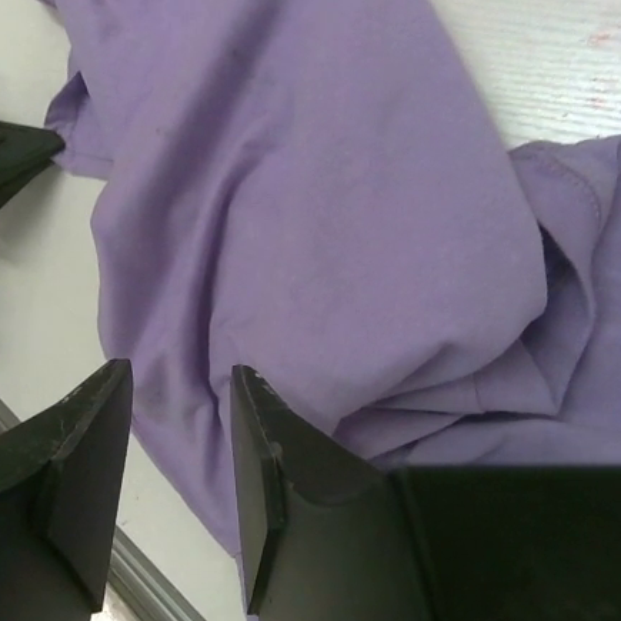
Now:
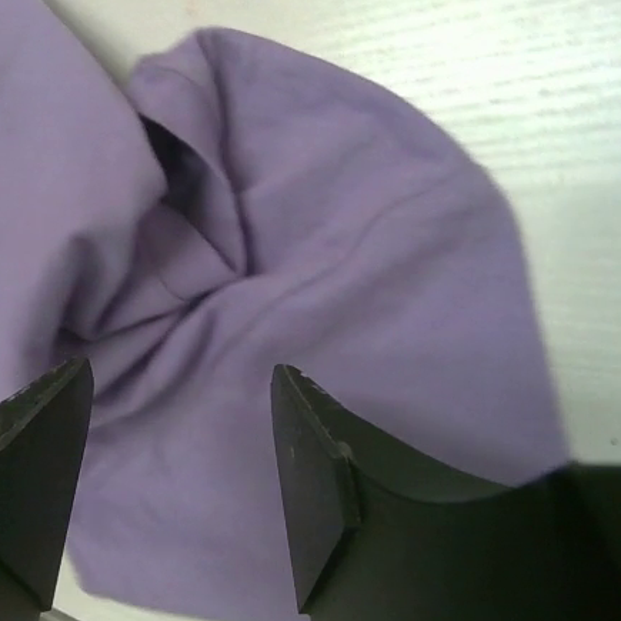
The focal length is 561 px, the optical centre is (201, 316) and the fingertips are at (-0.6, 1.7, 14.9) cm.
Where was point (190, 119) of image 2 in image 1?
[576, 237]
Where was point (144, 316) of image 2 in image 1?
[433, 409]
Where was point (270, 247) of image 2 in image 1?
[594, 391]
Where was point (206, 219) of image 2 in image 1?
[549, 344]
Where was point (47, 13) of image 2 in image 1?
[453, 57]
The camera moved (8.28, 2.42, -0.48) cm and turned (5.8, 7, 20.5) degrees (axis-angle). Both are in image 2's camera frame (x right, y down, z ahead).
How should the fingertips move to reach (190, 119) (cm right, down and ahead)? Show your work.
In image 1: (576, 237)
Lens distortion: small
With the camera's turn undone = (576, 237) rotated by (-5.8, -7, -20.5) degrees = (443, 192)
Parallax in x = 443 - 190 = 253 px
Pixels from centre = 443 - 201 = 242 px
Depth = (focal length · move right - pixels from centre · move ahead) / parallax = (561 · 8.28 - 242 · (-0.48)) / 253 = (4645.08 - (-116.16)) / 253 = 4761.24 / 253 = 18.8 cm
Right of the camera = (x - centre x) · depth / focal length = (190 - 201) · 18.8 / 561 = -0.4 cm
Down from the camera = (y - centre y) · depth / focal length = (119 - 316) · 18.8 / 561 = -6.6 cm
Offset = (right, down, depth) - fingertips = (-0.4, -6.6, 18.8) - (-0.6, 1.7, 14.9) = (0.2, -8.3, 3.9) cm
Between the fingers? no
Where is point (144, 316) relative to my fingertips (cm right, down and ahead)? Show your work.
In image 1: (433, 409)
Lens distortion: small
With the camera's turn undone = (433, 409) rotated by (-5.8, -7, -20.5) degrees = (387, 388)
Parallax in x = 387 - 144 = 243 px
Pixels from centre = 387 - 201 = 186 px
Depth = (focal length · move right - pixels from centre · move ahead) / parallax = (561 · 8.28 - 186 · (-0.48)) / 243 = (4645.08 - (-89.28)) / 243 = 4734.36 / 243 = 19.5 cm
Right of the camera = (x - centre x) · depth / focal length = (144 - 201) · 19.5 / 561 = -2.0 cm
Down from the camera = (y - centre y) · depth / focal length = (316 - 316) · 19.5 / 561 = 0.0 cm
Offset = (right, down, depth) - fingertips = (-2.0, 0.0, 19.5) - (-0.6, 1.7, 14.9) = (-1.4, -1.7, 4.6) cm
Between the fingers? no
